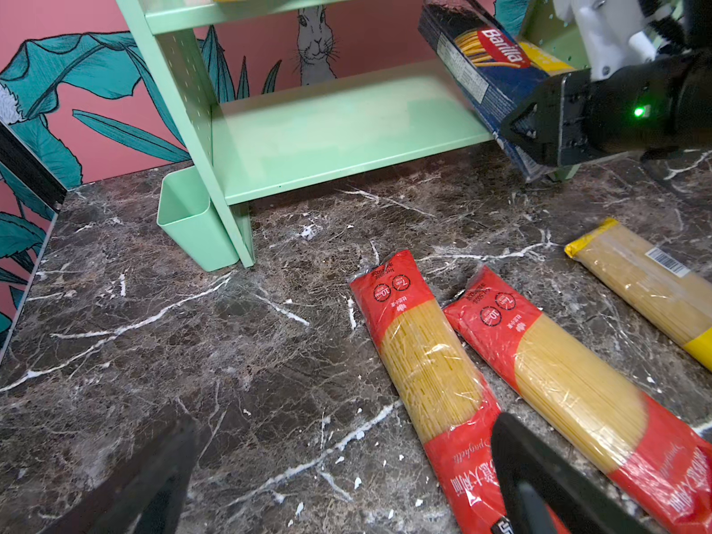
Question: Depth of the loose yellow bag at pixel [685, 314] from the viewer?
(A) 671 mm (B) 335 mm (C) 167 mm
Answer: (B) 335 mm

Question: If you measured straight from the spot at [583, 192] to the shelf at pixel [339, 129] with a ruler, what would you get?
(A) 389 mm (B) 130 mm (C) 225 mm
Answer: (A) 389 mm

Question: If I drew a straight line from the spot at [279, 485] to the loose yellow bag at pixel [685, 314], how long would it be?
(A) 443 mm (B) 258 mm (C) 760 mm (D) 1305 mm
Answer: (A) 443 mm

